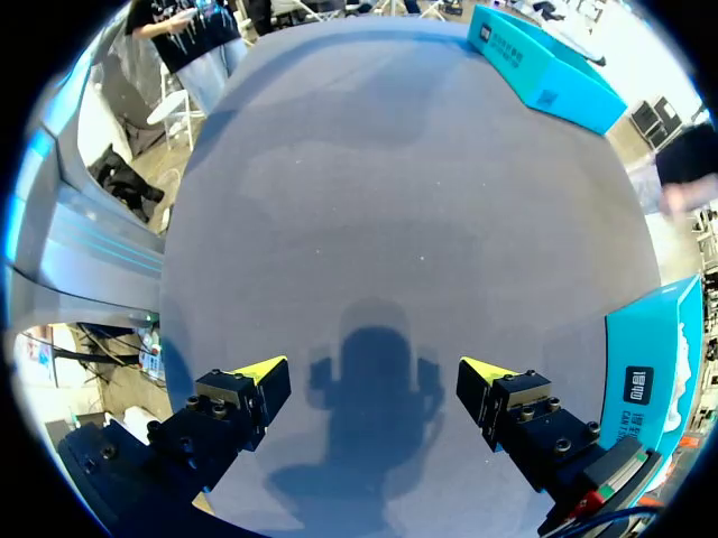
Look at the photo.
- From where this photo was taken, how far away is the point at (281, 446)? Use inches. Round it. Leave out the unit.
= 8
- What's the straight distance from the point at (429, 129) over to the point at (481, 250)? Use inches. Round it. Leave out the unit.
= 7
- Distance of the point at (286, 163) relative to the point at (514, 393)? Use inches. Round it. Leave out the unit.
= 13
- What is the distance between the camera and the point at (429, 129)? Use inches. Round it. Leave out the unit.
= 11
